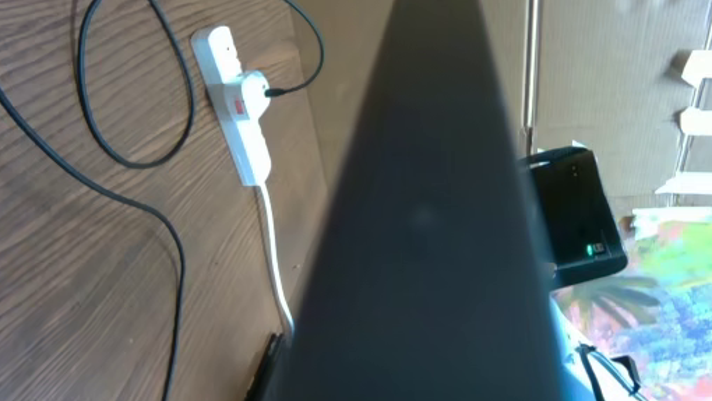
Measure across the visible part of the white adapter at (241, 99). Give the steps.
Actual size ≈ 20.4 cm
Opposite edges: (214, 26), (269, 171)
Size in pixels = √((269 − 214)² + (171 − 26)²) = 155 px
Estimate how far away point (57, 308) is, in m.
0.328
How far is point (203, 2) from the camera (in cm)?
54.0
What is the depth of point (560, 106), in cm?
89.8
